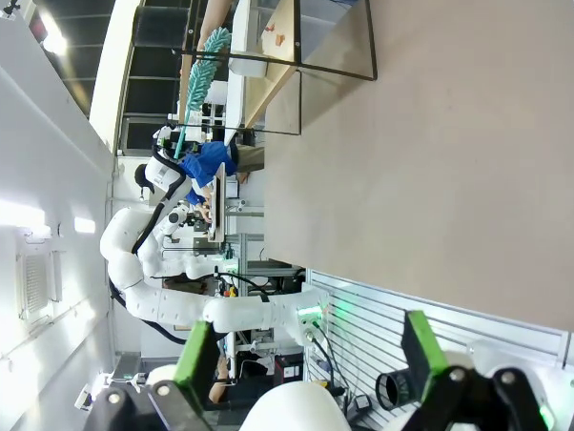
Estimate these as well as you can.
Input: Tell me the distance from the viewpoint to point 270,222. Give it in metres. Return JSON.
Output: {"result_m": 1.249}
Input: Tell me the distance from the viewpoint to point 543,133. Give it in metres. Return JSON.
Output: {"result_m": 0.276}
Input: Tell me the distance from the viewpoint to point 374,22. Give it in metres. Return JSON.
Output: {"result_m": 0.583}
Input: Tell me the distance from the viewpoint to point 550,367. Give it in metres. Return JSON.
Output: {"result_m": 0.335}
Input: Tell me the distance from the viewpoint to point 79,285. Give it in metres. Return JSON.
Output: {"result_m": 3.798}
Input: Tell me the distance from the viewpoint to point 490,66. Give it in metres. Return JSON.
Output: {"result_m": 0.338}
